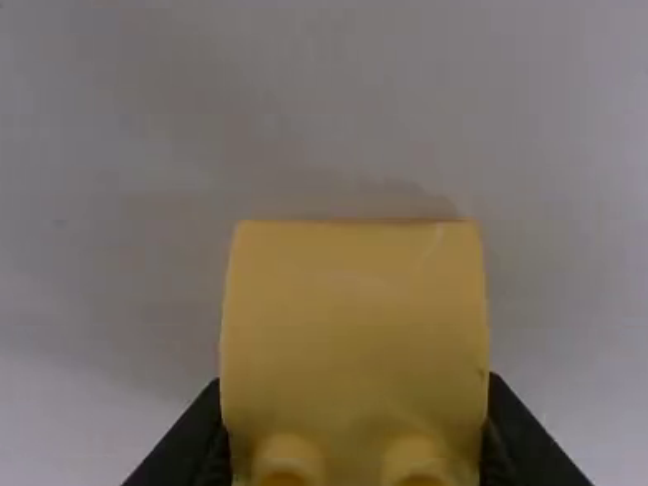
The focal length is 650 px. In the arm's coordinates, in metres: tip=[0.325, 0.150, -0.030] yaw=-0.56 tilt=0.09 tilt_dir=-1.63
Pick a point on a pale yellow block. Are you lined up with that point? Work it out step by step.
Pale yellow block: at (354, 333)
Where the gripper would land: (363, 412)
Error right in the picture ≈ -0.001 m
Error up in the picture ≈ 0.023 m
Picture right, in the arm's axes = (cos(yaw), sin(yaw)) = (cos(-0.56), sin(-0.56)) = (0.847, -0.531)
Picture up, in the arm's axes = (-sin(yaw), cos(yaw)) = (0.531, 0.847)
Move = error right × picture right + error up × picture up = -0.001 × (0.847, -0.531) + 0.023 × (0.531, 0.847) = (0.011, 0.020) m
Goal = tip + move = (0.325, 0.150) + (0.011, 0.020) = (0.336, 0.170) m
Length of the move = √(0.011² + 0.020²) = 0.023 m
Lined up (within 0.02 m)? 0.023 ≥ 0.02, so no
